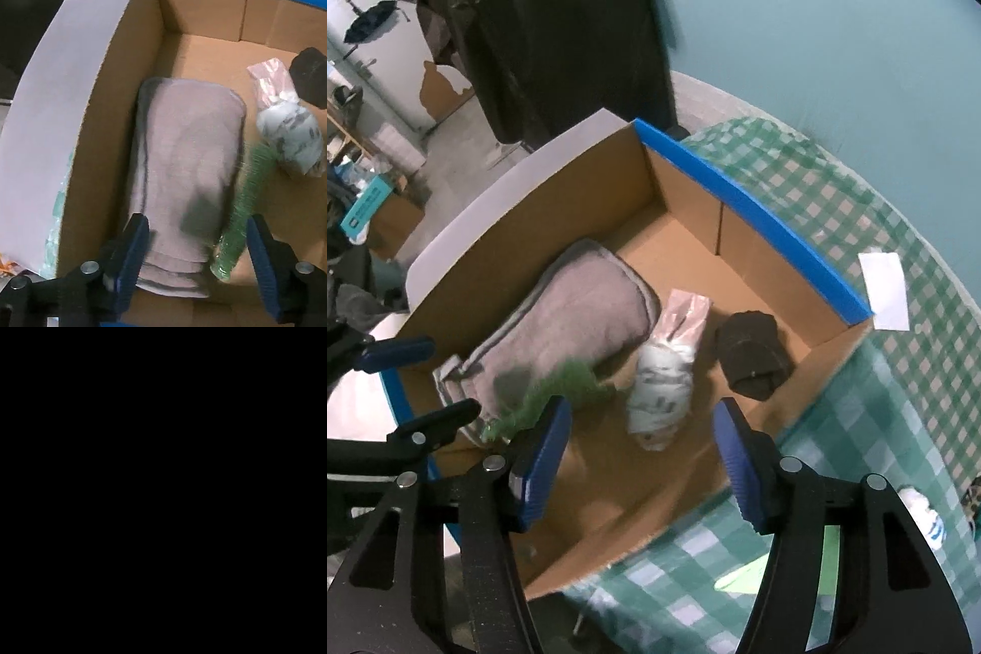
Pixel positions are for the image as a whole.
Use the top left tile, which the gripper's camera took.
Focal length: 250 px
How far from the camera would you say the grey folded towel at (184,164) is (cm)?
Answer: Its depth is about 21.8 centimetres.
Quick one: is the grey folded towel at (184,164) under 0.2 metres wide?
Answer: Yes
